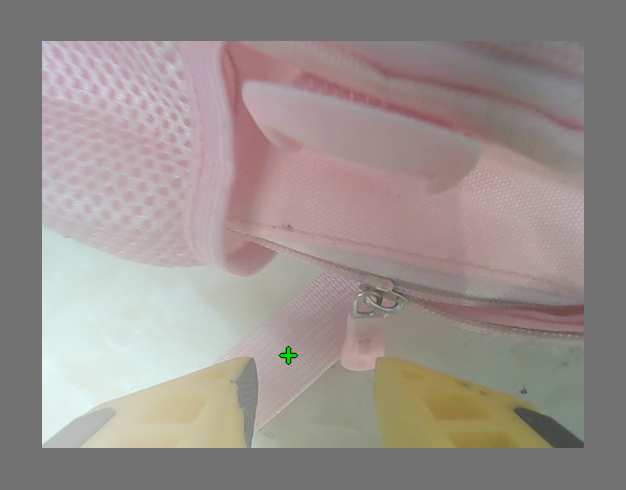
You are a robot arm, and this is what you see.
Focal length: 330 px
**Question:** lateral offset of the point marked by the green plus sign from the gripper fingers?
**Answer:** 0.9 cm left.

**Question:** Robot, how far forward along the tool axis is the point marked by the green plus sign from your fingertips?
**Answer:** Roughly 1.8 cm.

